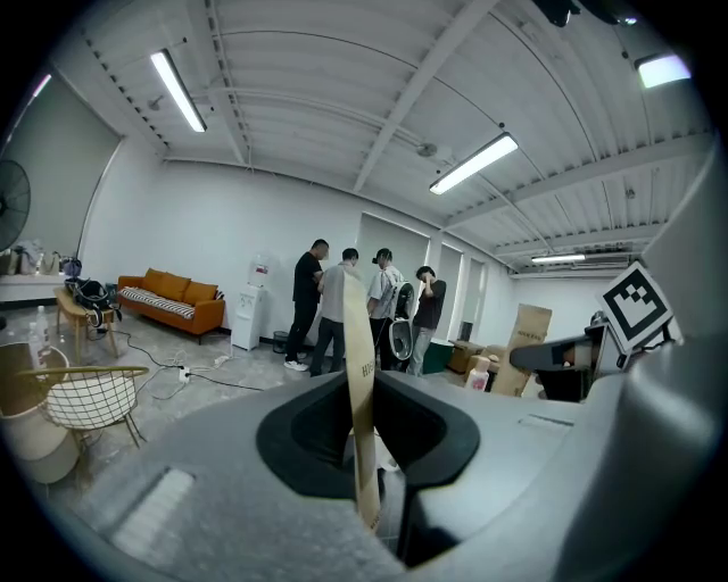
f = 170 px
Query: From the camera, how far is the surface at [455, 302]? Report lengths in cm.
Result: 370.4 centimetres
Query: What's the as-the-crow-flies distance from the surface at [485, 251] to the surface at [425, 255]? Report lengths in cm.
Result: 163.9 centimetres
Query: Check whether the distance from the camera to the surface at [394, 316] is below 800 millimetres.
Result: nope
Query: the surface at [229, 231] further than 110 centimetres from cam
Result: yep
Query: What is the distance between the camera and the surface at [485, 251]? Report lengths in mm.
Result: 3579 millimetres
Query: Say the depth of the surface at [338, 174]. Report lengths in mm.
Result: 2544 millimetres
